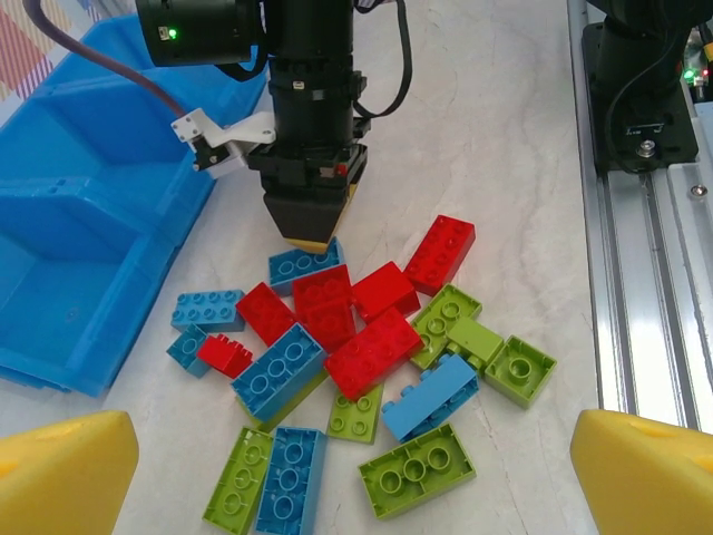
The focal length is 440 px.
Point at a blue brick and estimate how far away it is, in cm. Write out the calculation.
Pixel: (291, 490)
Opposite edges: (266, 477), (319, 485)
Size in pixels = √((319 − 266)² + (485 − 477)²) = 54 px
True size ≈ 3.5 cm
Distance = focal length × true size ÷ size in pixels = 440 × 3.5 ÷ 54 = 28.5 cm
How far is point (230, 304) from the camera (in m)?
0.37
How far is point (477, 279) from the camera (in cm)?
33.9
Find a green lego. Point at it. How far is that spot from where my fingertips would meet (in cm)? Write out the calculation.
Where the fingertips would meet: at (353, 434), depth ≈ 9.3 cm
Green lego: at (431, 463), depth ≈ 25.9 cm
Forward = object depth − fingertip depth = 25.9 − 9.3 = 16.6 cm
Right of the fingertips ≈ 4.8 cm
Down from the fingertips ≈ 8.0 cm
Total distance = √(forward² + right² + down²) = √(16.6² + 4.8² + 8.0²) = 19.0 cm
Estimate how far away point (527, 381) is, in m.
0.28
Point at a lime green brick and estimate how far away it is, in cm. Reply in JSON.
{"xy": [231, 509], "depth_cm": 28.8}
